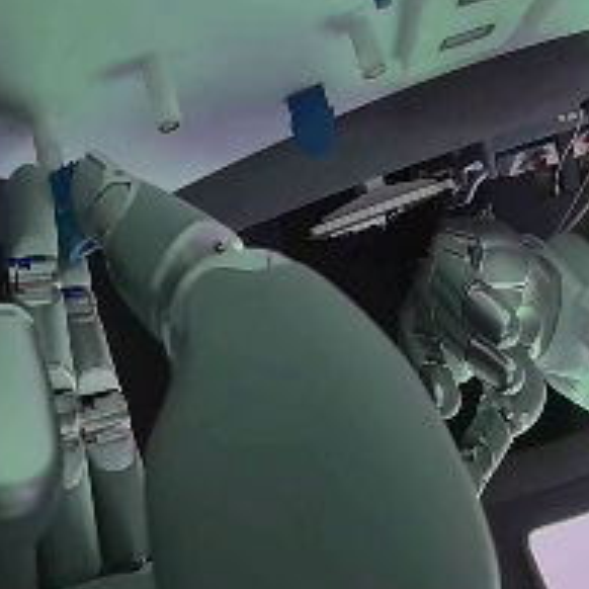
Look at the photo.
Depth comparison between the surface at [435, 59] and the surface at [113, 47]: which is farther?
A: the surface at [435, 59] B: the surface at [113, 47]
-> A
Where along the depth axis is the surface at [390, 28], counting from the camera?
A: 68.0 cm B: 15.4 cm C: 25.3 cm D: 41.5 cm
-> B
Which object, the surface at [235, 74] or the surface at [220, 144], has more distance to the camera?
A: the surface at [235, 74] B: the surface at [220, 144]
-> B
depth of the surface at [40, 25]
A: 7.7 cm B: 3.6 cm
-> A
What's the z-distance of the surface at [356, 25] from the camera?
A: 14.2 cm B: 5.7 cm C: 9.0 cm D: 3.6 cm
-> A
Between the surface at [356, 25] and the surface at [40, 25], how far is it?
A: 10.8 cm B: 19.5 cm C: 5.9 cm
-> A
